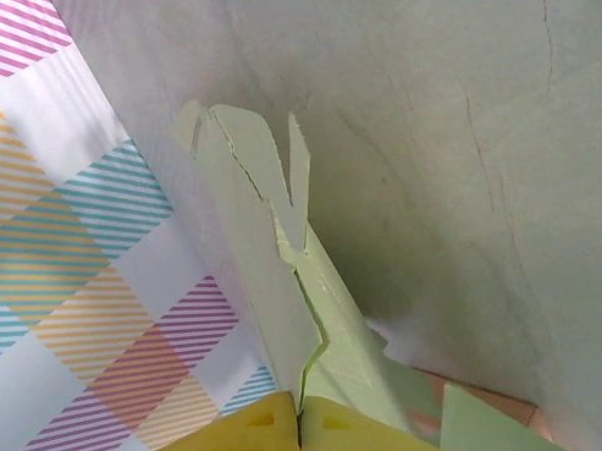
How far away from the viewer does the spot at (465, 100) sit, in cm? Maybe 20.3cm.
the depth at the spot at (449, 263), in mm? Estimated at 272mm.
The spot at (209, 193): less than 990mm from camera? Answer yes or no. yes
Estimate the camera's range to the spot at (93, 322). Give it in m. Looks like 0.442m.
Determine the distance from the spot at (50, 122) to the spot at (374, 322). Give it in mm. Around 300mm, point to point.
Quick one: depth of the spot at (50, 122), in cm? Looks like 37.9cm.
